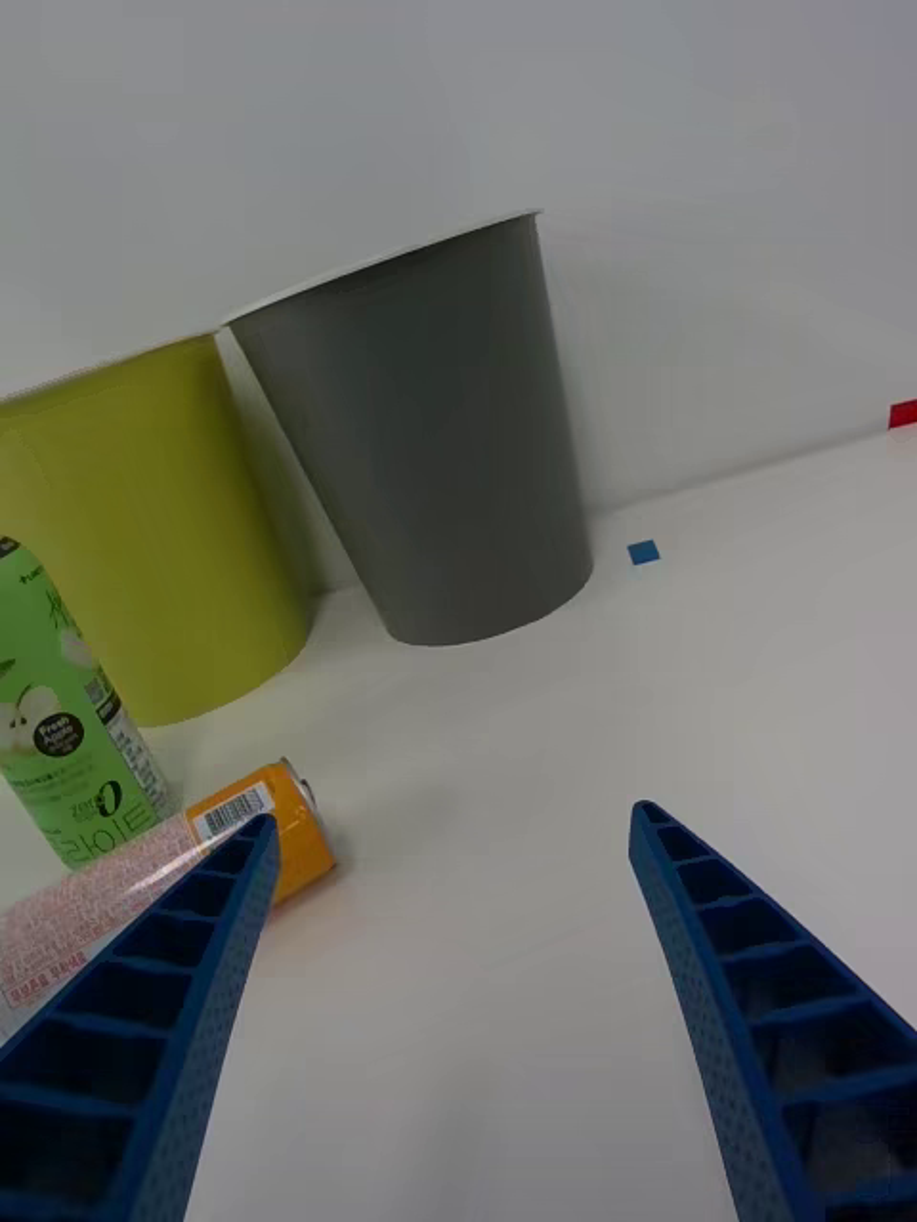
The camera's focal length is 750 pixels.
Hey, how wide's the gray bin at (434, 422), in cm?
roughly 16.2 centimeters
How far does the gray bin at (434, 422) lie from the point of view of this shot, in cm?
roughly 41.6 centimeters
